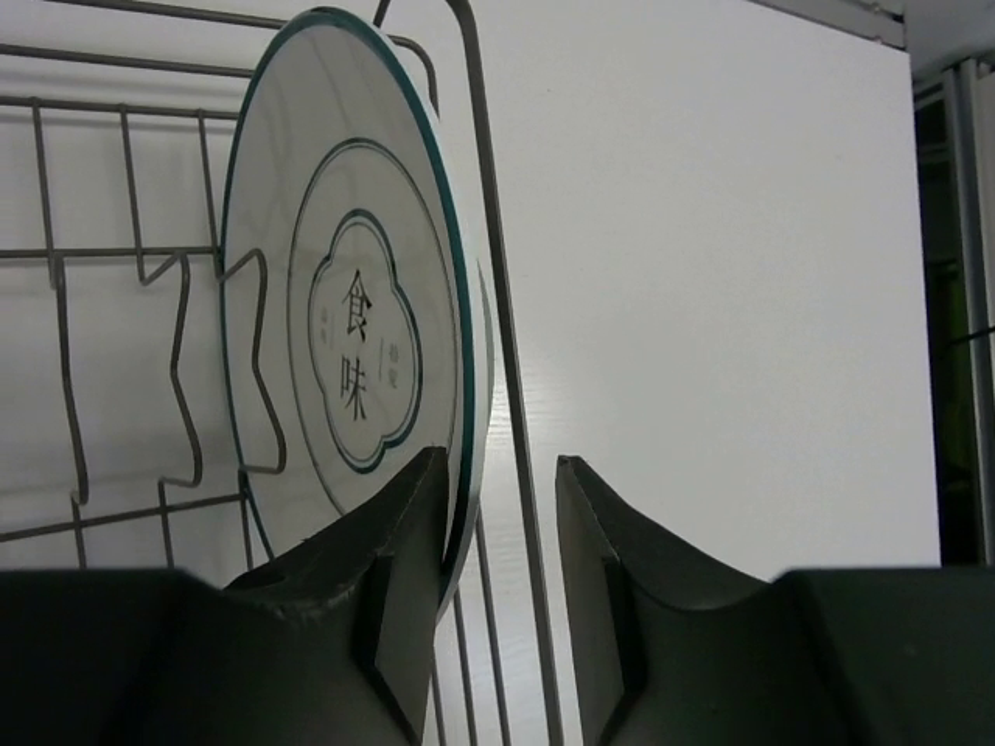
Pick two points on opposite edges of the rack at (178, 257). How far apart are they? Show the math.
Actual span: about 18.4 cm
Edge pixels: (143, 104), (143, 518)
Span in pixels = 518 - 104 = 414 px
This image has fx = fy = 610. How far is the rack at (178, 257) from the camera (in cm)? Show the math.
Distance from the camera = focal length * actual span / span in pixels = 610 * 18.4 / 414 = 27.1 cm
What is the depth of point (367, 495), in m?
0.203
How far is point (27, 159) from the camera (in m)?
0.255
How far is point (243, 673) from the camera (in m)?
0.044
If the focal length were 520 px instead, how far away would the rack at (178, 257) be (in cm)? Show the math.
Distance from the camera = focal length * actual span / span in pixels = 520 * 18.4 / 414 = 23.1 cm
